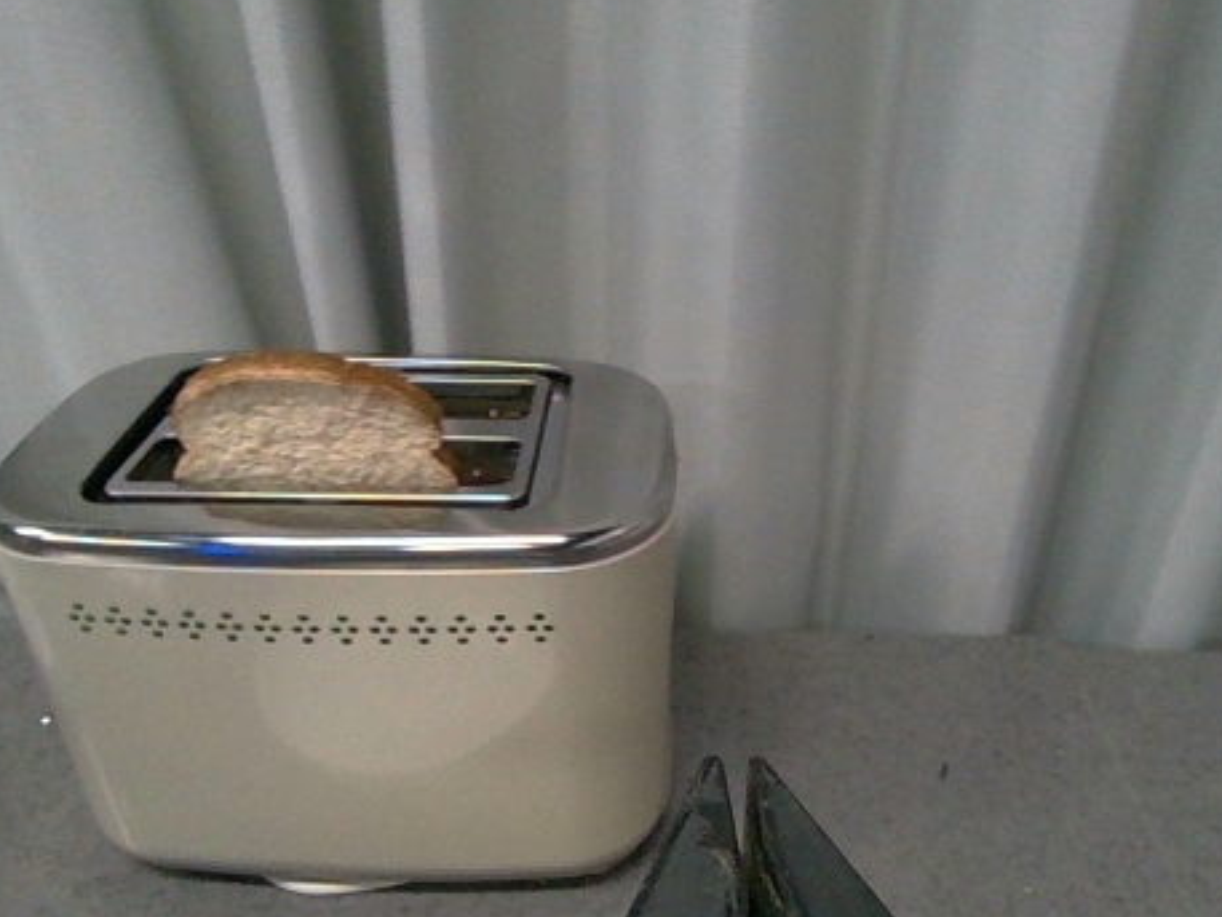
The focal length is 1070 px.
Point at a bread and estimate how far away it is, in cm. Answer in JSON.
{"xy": [263, 421], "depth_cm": 36.4}
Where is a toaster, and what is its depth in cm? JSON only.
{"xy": [311, 688], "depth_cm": 38.3}
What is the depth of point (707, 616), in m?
0.622
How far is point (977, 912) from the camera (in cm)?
44.3
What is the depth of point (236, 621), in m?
0.368
